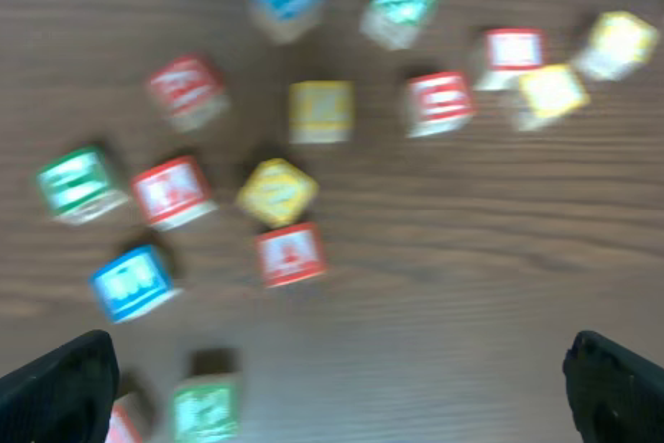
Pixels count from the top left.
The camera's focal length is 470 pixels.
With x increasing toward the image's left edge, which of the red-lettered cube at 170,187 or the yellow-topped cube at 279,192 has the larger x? the red-lettered cube
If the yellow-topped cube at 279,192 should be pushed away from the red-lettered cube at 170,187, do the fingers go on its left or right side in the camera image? left
